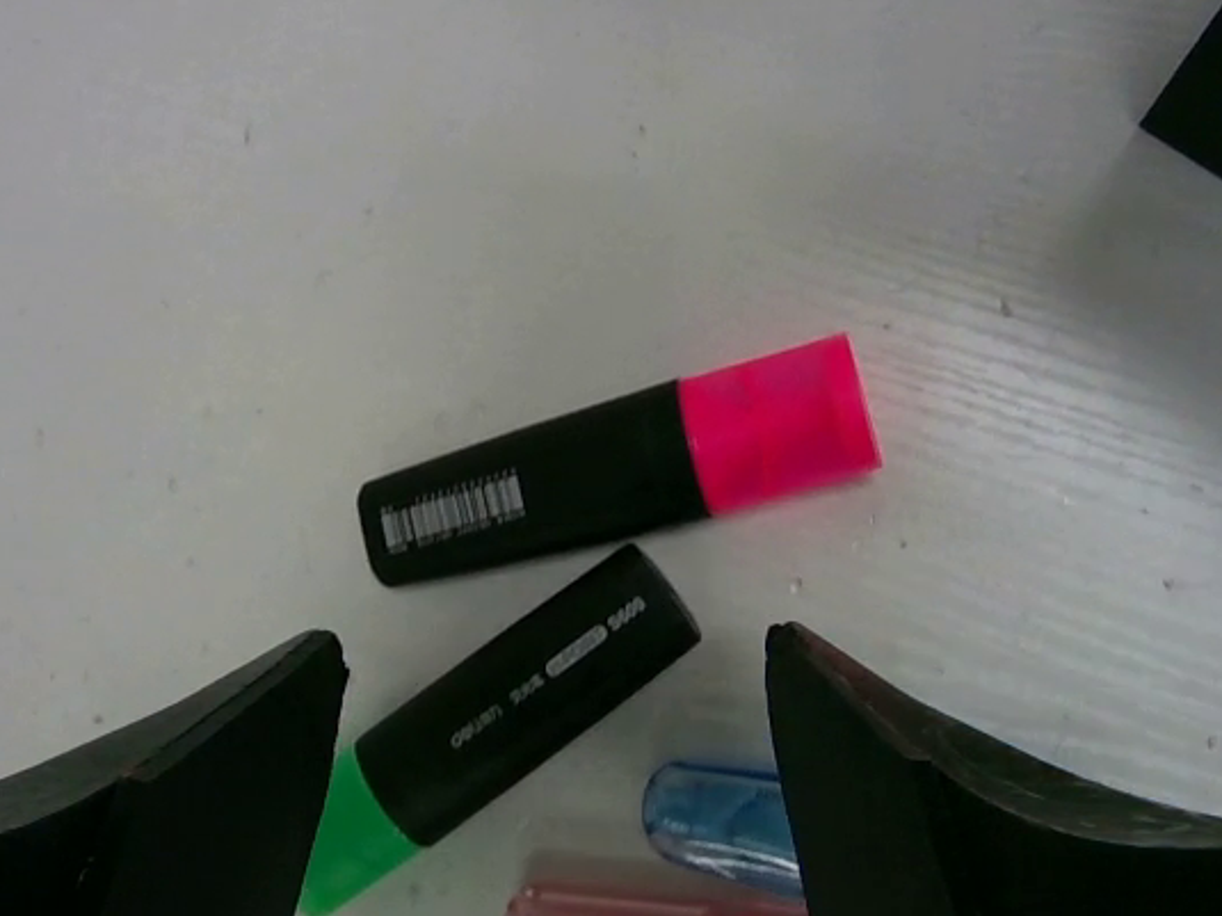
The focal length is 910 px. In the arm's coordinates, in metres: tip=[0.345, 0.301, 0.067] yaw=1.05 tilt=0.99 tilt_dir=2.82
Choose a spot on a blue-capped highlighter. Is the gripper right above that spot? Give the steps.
Blue-capped highlighter: pixel (713, 821)
Where the gripper would land: (599, 640)
Error right in the picture ≈ 0.021 m
Error up in the picture ≈ -0.034 m
Picture right, in the arm's axes = (cos(yaw), sin(yaw)) = (cos(1.05), sin(1.05)) = (0.498, 0.867)
Picture up, in the arm's axes = (-sin(yaw), cos(yaw)) = (-0.867, 0.498)
Move = error right × picture right + error up × picture up = 0.021 × (0.498, 0.867) + (-0.034) × (-0.867, 0.498) = (0.040, 0.001) m
New position = tip + move = (0.345, 0.301) + (0.040, 0.001) = (0.385, 0.302) m
Distance to move = √(0.040² + 0.001²) = 0.040 m
Lined up (within 0.02 m)? 0.040 ≥ 0.02, so no
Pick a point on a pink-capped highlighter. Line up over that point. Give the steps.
Pink-capped highlighter: pixel (775, 426)
Where the gripper would land: (599, 640)
Error right in the picture ≈ 0.035 m
Error up in the picture ≈ 0.039 m
Picture right, in the arm's axes = (cos(yaw), sin(yaw)) = (cos(1.05), sin(1.05)) = (0.498, 0.867)
Picture up, in the arm's axes = (-sin(yaw), cos(yaw)) = (-0.867, 0.498)
Move = error right × picture right + error up × picture up = 0.035 × (0.498, 0.867) + 0.039 × (-0.867, 0.498) = (-0.016, 0.050) m
New position = tip + move = (0.345, 0.301) + (-0.016, 0.050) = (0.329, 0.351) m
Distance to move = √((-0.016)² + 0.050²) = 0.052 m
Lined up before moving (within 0.02 m)? 0.052 ≥ 0.02, so no
